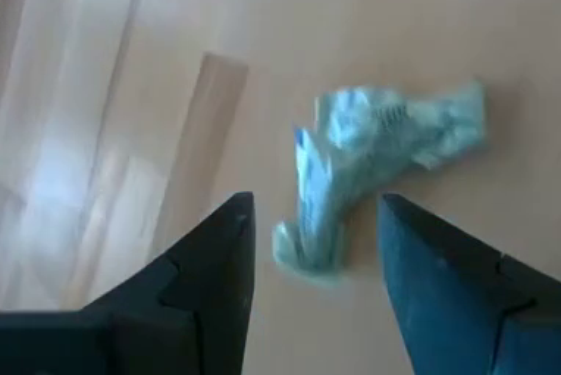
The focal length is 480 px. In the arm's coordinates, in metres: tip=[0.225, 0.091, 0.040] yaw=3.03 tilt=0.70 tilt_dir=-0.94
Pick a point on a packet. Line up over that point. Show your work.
Packet: at (381, 150)
Spot straight below the gripper: (378, 210)
Offset right in the picture ≈ 0.004 m
Offset up in the picture ≈ 0.019 m
Picture right, in the arm's axes = (cos(yaw), sin(yaw)) = (cos(3.03), sin(3.03)) = (-0.994, 0.111)
Picture up, in the arm's axes = (-sin(yaw), cos(yaw)) = (-0.111, -0.994)
Move = offset right × picture right + offset up × picture up = 0.004 × (-0.994, 0.111) + 0.019 × (-0.111, -0.994) = (-0.006, -0.018) m
Target = tip + move = (0.225, 0.091) + (-0.006, -0.018) = (0.219, 0.073) m
Distance to move = √((-0.006)² + (-0.018)²) = 0.019 m
Lined up already (within 0.02 m)? 0.019 < 0.02, so yes
